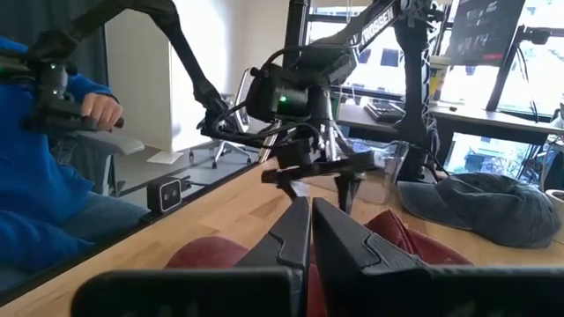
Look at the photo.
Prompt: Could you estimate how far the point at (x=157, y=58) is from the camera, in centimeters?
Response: Approximately 275.9 cm

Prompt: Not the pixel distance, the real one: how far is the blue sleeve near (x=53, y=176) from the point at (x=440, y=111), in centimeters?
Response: Approximately 154.0 cm

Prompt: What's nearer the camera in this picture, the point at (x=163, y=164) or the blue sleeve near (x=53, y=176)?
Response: The blue sleeve near (x=53, y=176)

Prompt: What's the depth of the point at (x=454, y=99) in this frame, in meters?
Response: Approximately 1.667 m

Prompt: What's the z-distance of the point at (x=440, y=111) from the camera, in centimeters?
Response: Approximately 144.3 cm

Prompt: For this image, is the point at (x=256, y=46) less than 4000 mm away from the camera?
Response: Yes

